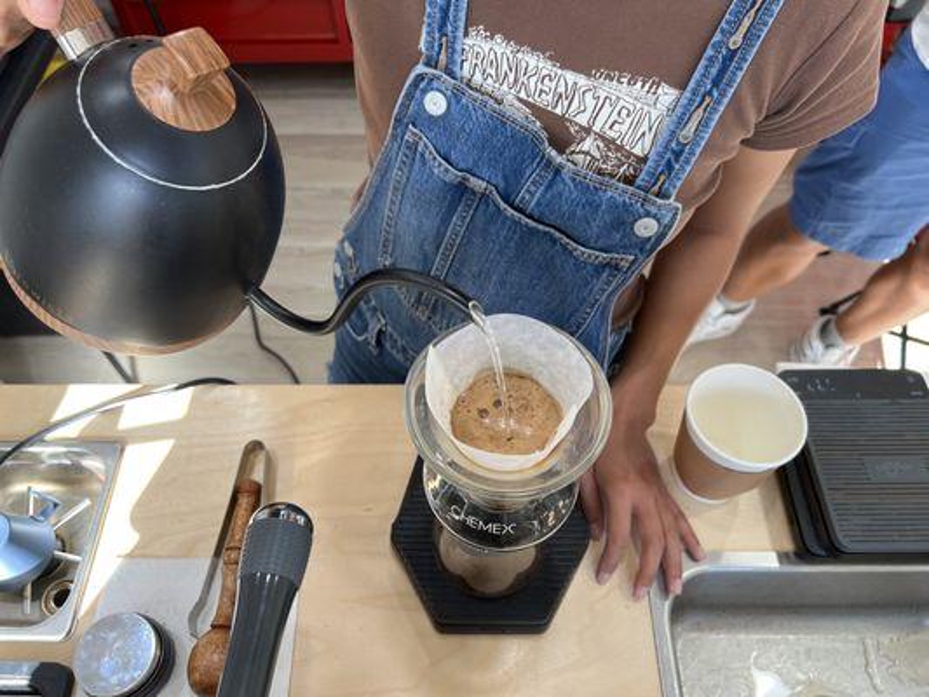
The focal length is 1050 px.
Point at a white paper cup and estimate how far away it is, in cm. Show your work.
Position in the image: (736, 431)
Opposite edges: (687, 490), (779, 378)
Apparent size = √((779 − 687)² + (490 − 378)²) = 145 px
Physical size ≈ 11.7 cm
Distance = focal length × physical size ÷ apparent size = 1050 × 11.7 ÷ 145 = 84.7 cm
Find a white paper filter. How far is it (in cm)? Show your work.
Position in the image: (516, 358)
Opposite edges: (426, 378), (591, 377)
Apparent size = √((591 − 426)² + (378 − 377)²) = 165 px
Physical size ≈ 11.1 cm
Distance = focal length × physical size ÷ apparent size = 1050 × 11.1 ÷ 165 = 70.6 cm
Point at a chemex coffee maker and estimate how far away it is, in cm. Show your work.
Position in the image: (495, 520)
Opposite edges: (454, 631), (562, 335)
Apparent size = √((562 − 454)² + (631 − 335)²) = 315 px
Physical size ≈ 23.4 cm
Distance = focal length × physical size ÷ apparent size = 1050 × 23.4 ÷ 315 = 78.0 cm
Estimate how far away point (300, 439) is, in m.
0.879
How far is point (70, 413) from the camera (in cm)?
89.4
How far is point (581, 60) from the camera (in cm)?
73.3
